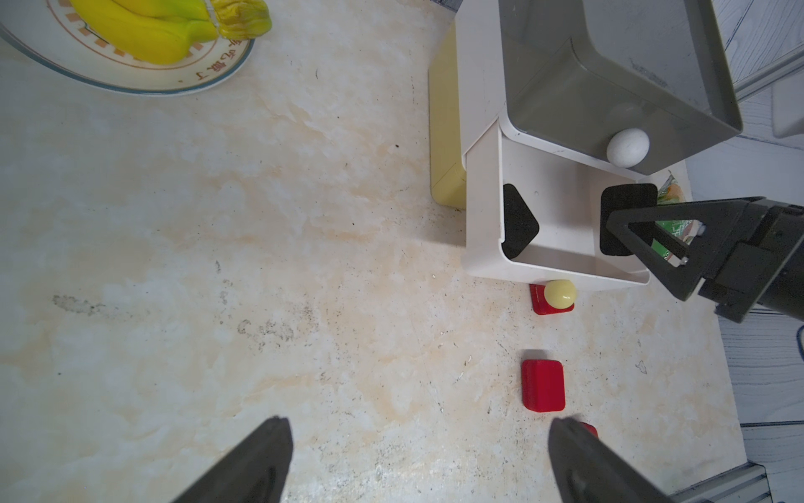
(1) Distance of the white knob from the gripper fingertips?
Solution: approx. 10.2 inches
